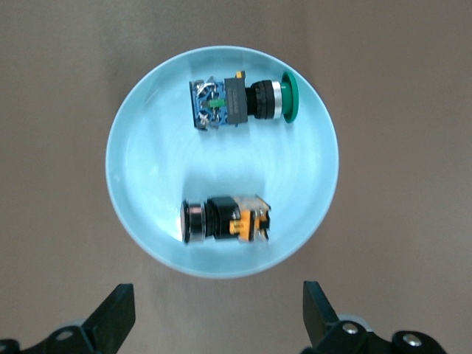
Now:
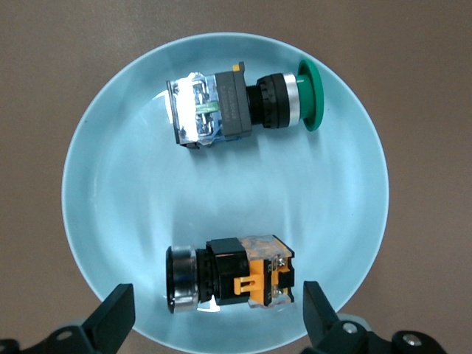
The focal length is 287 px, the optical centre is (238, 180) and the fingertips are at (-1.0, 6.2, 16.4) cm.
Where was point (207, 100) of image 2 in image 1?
[217, 97]
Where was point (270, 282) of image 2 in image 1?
[253, 226]
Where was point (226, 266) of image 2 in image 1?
[225, 214]
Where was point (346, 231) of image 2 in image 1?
[307, 195]
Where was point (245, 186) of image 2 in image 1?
[238, 159]
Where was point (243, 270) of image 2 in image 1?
[236, 217]
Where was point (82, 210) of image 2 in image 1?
[118, 171]
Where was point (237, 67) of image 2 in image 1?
[240, 74]
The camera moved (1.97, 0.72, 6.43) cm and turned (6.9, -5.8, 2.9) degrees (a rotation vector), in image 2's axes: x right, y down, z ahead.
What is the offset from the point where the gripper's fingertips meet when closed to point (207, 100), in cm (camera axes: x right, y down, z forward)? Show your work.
In image 1: (217, 97)
Lens distortion: small
With the camera's turn undone = (217, 97) rotated by (-6.9, 5.8, -2.9) degrees = (243, 134)
Shift in x = 243 - 207 = 36 px
Pixels from centre = 243 - 238 = 5 px
Depth = (focal length * move right - pixels from centre * move ahead) / shift = (287 * 1.97 - 5 * 6.43) / 36 = (565.39 - 32.15) / 36 = 533.24 / 36 = 14.8 cm
Right of the camera = (x - centre x) * depth / focal length = (207 - 238) * 14.8 / 287 = -1.6 cm
Down from the camera = (y - centre y) * depth / focal length = (100 - 180) * 14.8 / 287 = -4.1 cm
From the fingertips = (right, down, depth) - fingertips = (-1.6, -4.1, 14.8) - (-1.0, 6.2, 16.4) = (-0.6, -10.3, -1.6) cm
Would closing now pinch that exact spot? no
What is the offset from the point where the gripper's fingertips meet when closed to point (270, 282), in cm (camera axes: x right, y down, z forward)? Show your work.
In image 1: (253, 226)
Lens distortion: small
With the camera's turn undone = (253, 226) rotated by (-6.9, 5.8, -2.9) degrees = (287, 261)
Shift in y = 261 - 282 = -21 px
Pixels from centre = 261 - 180 = 81 px
Depth = (focal length * move down - pixels from centre * move ahead) / shift = (287 * 0.72 - 81 * 6.43) / (-21) = (206.64 - 520.83) / (-21) = -314.19 / (-21) = 15.0 cm
Right of the camera = (x - centre x) * depth / focal length = (270 - 238) * 15.0 / 287 = 1.7 cm
Down from the camera = (y - centre y) * depth / focal length = (282 - 180) * 15.0 / 287 = 5.3 cm
From the fingertips = (right, down, depth) - fingertips = (1.7, 5.3, 15.0) - (-1.0, 6.2, 16.4) = (2.7, -0.9, -1.4) cm
Would closing now pinch that exact spot? maybe
